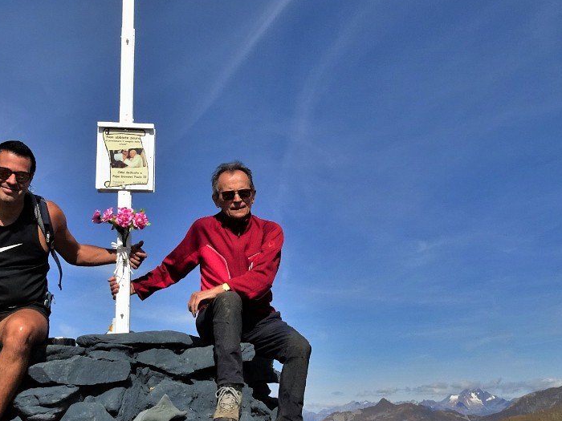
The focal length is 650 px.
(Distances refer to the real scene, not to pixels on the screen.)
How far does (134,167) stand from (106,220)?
0.92 metres

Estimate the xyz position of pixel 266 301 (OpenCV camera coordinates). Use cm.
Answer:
(-16, 103, 720)

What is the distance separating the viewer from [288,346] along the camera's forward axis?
696 cm

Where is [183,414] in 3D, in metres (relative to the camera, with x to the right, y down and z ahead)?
(-1.08, 2.26, 6.98)

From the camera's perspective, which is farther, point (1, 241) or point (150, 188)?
point (150, 188)

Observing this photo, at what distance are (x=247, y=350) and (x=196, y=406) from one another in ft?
2.82

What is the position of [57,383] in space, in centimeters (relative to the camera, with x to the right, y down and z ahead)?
(-238, 185, 673)

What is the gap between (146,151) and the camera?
851 cm

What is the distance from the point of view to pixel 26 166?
620cm

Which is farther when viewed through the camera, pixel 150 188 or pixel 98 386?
pixel 150 188

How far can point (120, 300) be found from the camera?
307 inches

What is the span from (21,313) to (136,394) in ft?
5.55

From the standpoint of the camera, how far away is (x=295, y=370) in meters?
6.85

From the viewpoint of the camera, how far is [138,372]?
732 centimetres

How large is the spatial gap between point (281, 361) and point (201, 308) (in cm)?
107

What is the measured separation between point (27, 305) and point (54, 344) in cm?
78

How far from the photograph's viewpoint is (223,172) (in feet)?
24.4

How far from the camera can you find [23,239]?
6.39 m

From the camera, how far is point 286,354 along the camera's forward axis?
697cm

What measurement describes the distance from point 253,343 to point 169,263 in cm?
138
